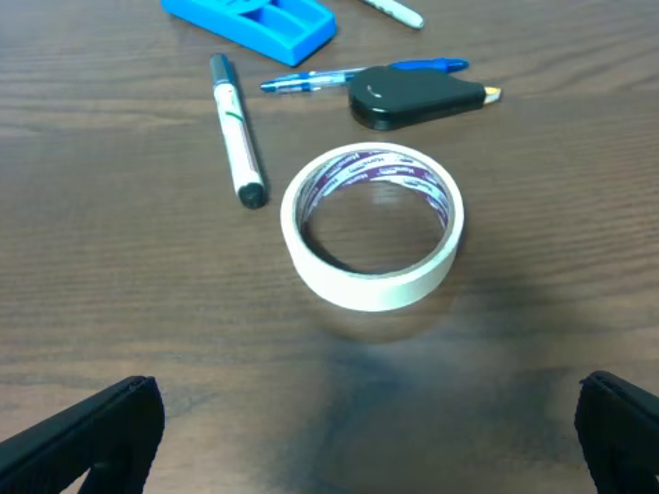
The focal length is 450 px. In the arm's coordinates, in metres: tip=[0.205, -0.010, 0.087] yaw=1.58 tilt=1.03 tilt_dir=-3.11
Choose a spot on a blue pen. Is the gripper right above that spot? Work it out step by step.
Blue pen: pixel (308, 81)
Going straight down, the gripper lands at: (375, 474)
Error right in the picture ≈ -0.043 m
Error up in the picture ≈ 0.238 m
Picture right, in the arm's axes = (cos(yaw), sin(yaw)) = (cos(1.58), sin(1.58)) = (-0.009, 1.000)
Picture up, in the arm's axes = (-sin(yaw), cos(yaw)) = (-1.000, -0.009)
Move = error right * picture right + error up * picture up = -0.043 * (-0.009, 1.000) + 0.238 * (-1.000, -0.009) = (-0.238, -0.045) m
Goal = tip + move = (0.205, -0.010) + (-0.238, -0.045) = (-0.033, -0.055) m
Length of the move = sqrt((-0.238)^2 + (-0.045)^2) = 0.242 m
Lined up (within 0.02 m)? 0.242 >= 0.02, so no
